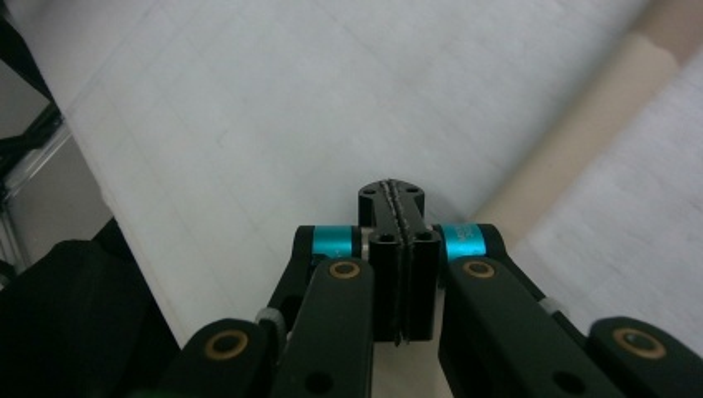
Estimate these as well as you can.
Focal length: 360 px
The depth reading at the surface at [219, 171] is 0.14 m.
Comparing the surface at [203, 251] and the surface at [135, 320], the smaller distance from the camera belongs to the surface at [203, 251].
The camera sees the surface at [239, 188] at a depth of 0.13 m.
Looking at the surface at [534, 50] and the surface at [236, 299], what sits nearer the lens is the surface at [534, 50].
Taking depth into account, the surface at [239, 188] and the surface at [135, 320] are 0.16 m apart.
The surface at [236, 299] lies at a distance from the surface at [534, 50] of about 0.13 m.
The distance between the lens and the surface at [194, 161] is 0.14 m.
